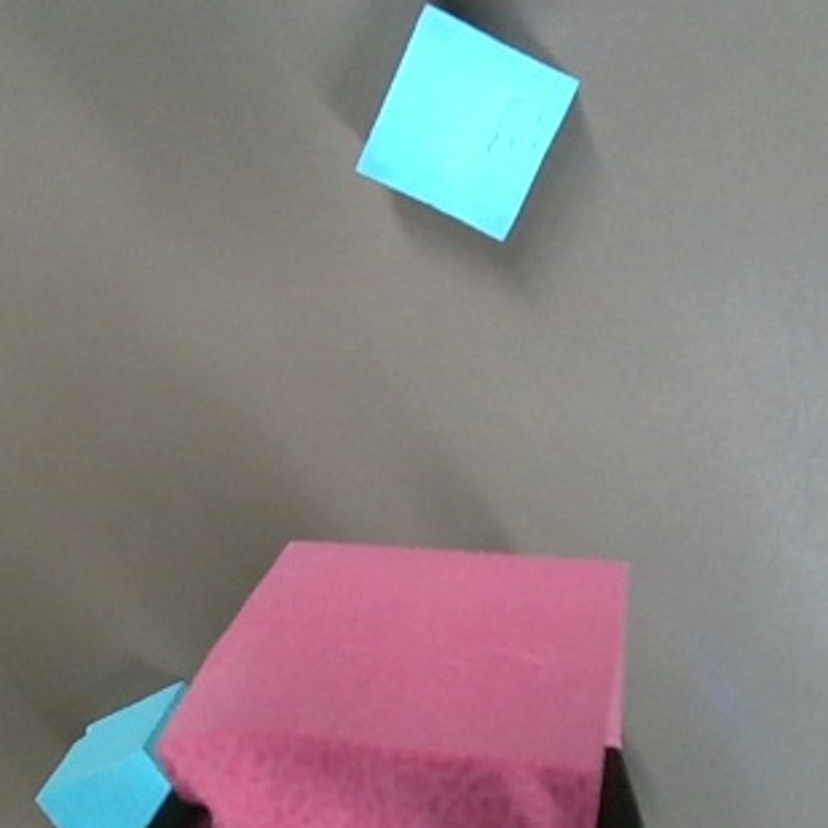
**Suppose the light blue block @ (470, 119) and the dark pink block @ (392, 730) traded spots. Would the light blue block @ (470, 119) then be farther from the camera than the dark pink block @ (392, 730)?
[A] no
[B] yes**
[A] no

**With two side-by-side cameras at this spot, which would have the bigger pixel offset between views: the dark pink block @ (392, 730) or the light blue block @ (470, 119)?
[A] the light blue block
[B] the dark pink block**
[B] the dark pink block

**With y measured upward from the image's bottom edge, is the y of the light blue block @ (470, 119) less than the y of the dark pink block @ (392, 730)?
[A] yes
[B] no**
[B] no

